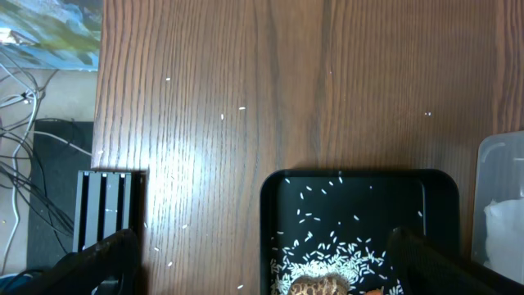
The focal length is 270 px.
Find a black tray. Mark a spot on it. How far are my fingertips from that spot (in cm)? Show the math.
Where the fingertips would meet: pixel (261, 242), depth ≈ 9.5 cm
Black tray: pixel (388, 197), depth ≈ 28.6 cm
Forward = object depth − fingertip depth = 28.6 − 9.5 = 19.1 cm
Right of the fingertips ≈ 13.5 cm
Down from the fingertips ≈ 1.9 cm
Distance = √(forward² + right² + down²) = √(19.1² + 13.5² + 1.9²) = 23.5 cm
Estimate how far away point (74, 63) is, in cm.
107.8
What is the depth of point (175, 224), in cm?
29.6
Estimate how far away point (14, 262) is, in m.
1.12
